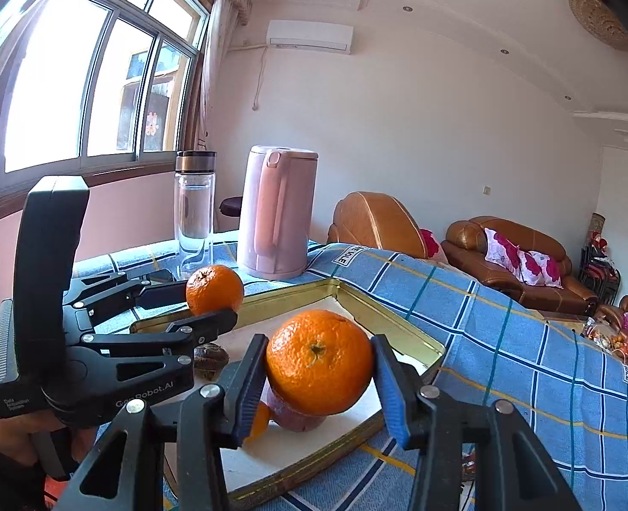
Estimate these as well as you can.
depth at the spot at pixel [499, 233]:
2.2 m.
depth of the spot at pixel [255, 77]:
2.1 m.
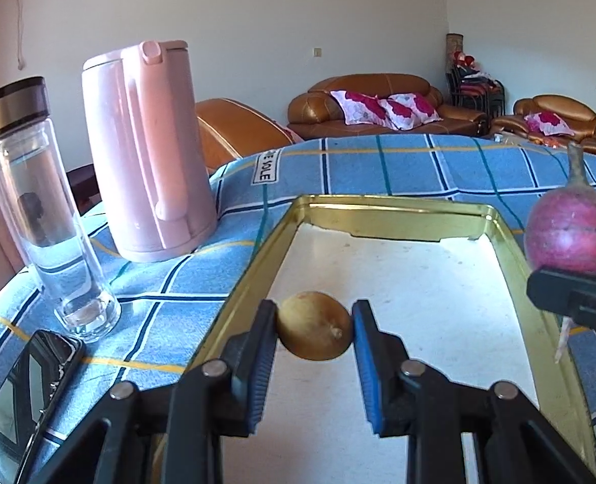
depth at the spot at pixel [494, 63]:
3.1 m.
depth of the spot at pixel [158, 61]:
0.2 m.
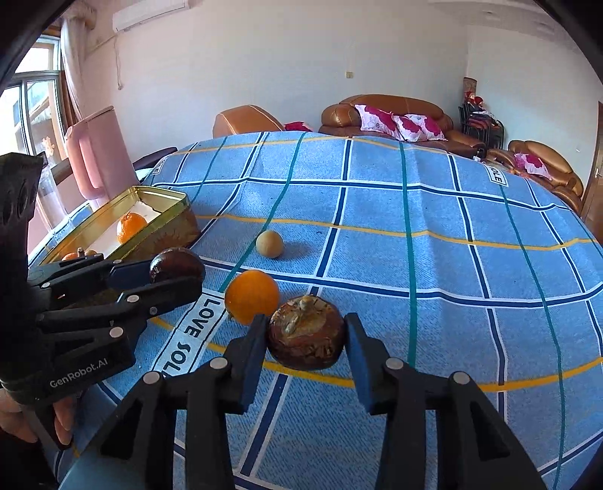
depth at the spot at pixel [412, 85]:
2.3 m.
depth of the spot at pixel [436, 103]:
2.5 m.
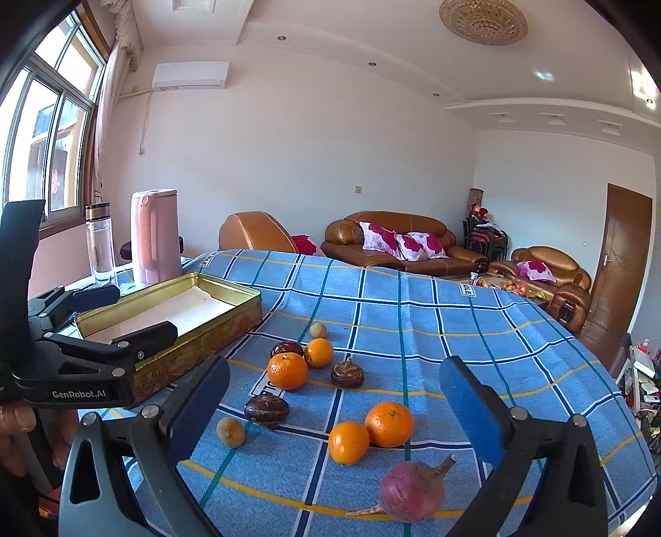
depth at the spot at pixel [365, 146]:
2.8 m.
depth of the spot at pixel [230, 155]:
2.2 m.
